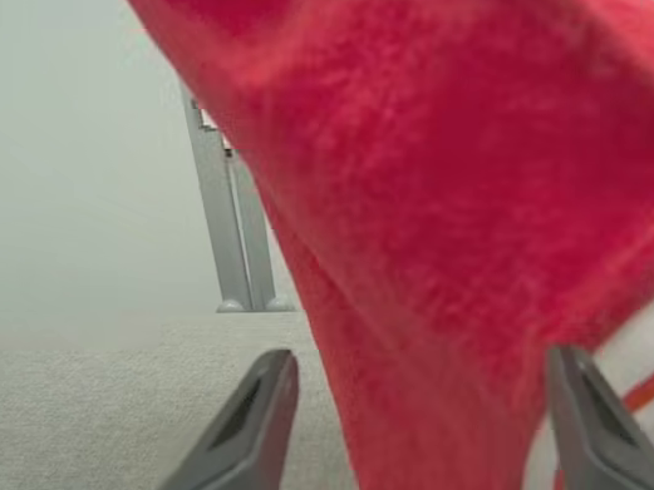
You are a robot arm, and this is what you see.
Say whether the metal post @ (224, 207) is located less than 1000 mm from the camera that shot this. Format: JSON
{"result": true}

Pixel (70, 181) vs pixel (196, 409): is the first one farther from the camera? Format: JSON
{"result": true}

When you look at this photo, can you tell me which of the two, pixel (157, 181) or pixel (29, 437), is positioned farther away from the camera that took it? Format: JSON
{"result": "pixel (157, 181)"}

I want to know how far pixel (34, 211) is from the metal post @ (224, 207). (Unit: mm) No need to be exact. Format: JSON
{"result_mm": 247}

